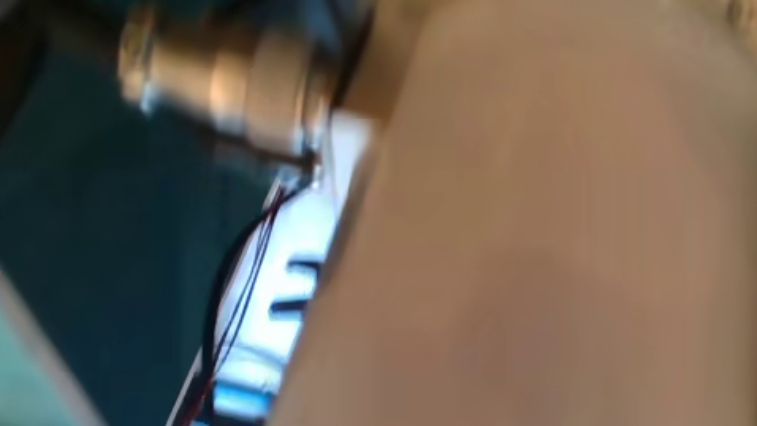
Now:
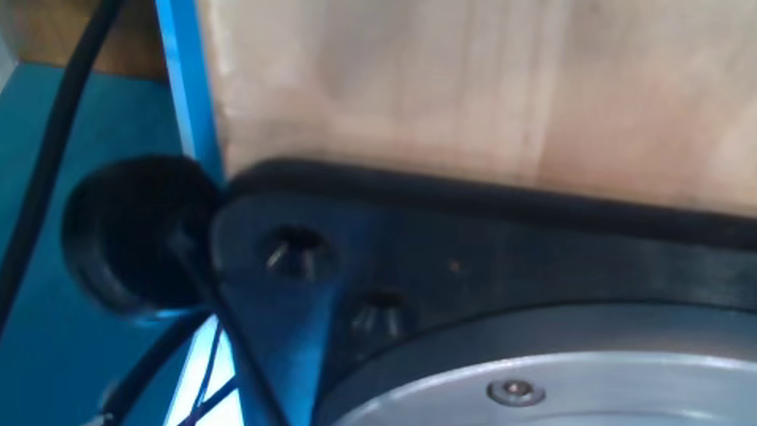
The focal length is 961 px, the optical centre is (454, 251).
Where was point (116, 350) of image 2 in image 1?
hidden
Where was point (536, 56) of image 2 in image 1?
out of view
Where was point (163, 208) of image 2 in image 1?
out of view
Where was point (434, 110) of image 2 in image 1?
out of view
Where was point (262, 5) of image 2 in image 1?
out of view
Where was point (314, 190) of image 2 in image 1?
out of view
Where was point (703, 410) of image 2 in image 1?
out of view
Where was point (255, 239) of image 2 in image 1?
out of view
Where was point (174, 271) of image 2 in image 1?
out of view
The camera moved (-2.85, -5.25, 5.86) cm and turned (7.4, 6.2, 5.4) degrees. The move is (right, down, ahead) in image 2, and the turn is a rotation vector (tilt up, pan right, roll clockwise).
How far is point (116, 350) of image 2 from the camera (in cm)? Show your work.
In image 1: hidden, so can't triangulate
Depth by eye ~ 94.0 cm
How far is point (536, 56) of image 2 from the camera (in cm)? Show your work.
In image 1: out of view, so can't triangulate
Depth by eye ~ 11.0 cm
